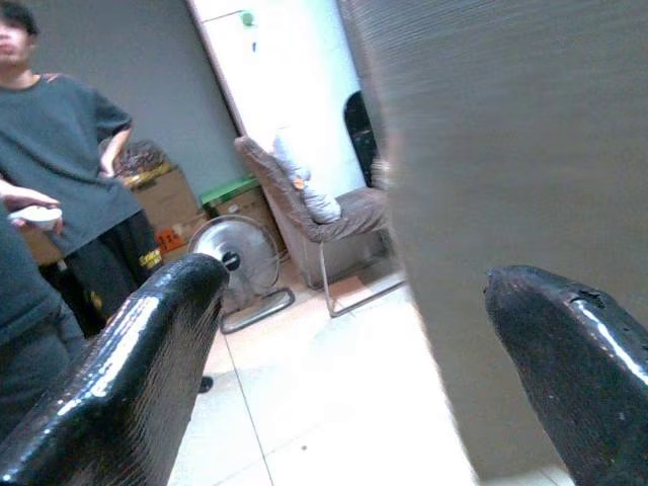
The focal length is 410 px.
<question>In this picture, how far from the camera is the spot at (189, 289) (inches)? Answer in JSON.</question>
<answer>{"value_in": 3.2}</answer>
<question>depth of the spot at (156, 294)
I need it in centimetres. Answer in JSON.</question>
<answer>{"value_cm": 7.4}</answer>
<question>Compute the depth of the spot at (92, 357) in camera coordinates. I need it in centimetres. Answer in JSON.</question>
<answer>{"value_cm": 6.1}</answer>
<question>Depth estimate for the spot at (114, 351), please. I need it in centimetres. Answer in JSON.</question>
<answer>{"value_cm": 6.2}</answer>
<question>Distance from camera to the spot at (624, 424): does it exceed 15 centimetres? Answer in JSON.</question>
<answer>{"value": false}</answer>
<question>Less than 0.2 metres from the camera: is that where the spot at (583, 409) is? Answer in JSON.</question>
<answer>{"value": true}</answer>
